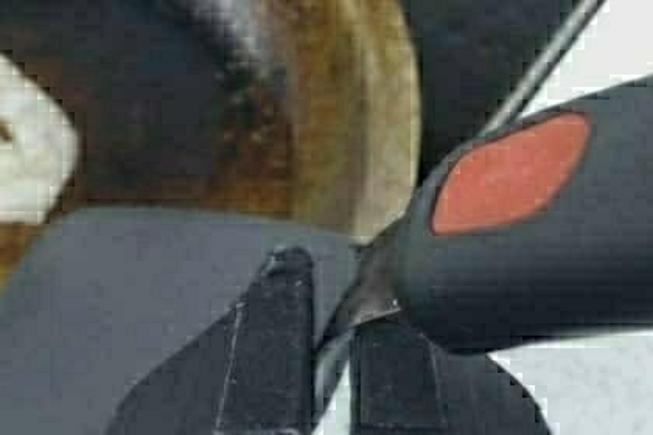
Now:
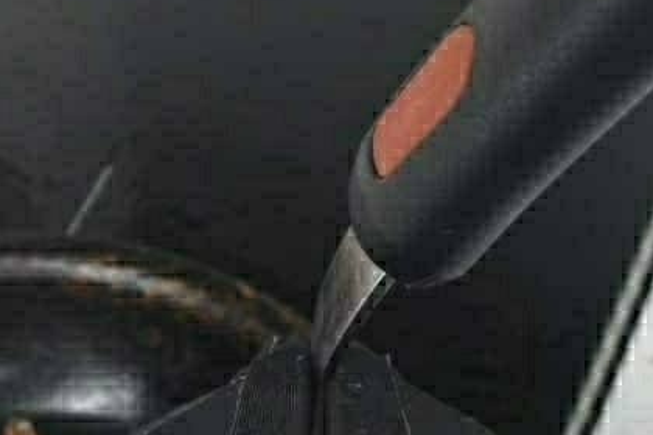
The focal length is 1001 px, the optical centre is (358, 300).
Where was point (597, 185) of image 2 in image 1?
out of view
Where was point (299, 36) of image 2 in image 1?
out of view
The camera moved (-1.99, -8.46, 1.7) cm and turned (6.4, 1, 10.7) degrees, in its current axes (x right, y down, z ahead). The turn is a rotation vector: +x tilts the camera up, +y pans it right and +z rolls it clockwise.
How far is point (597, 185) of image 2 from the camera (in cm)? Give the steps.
Same point in image 1: out of view, so can't triangulate
Depth: about 28.3 cm
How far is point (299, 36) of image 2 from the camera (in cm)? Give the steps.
Same point in image 1: out of view, so can't triangulate
Depth: about 34.7 cm
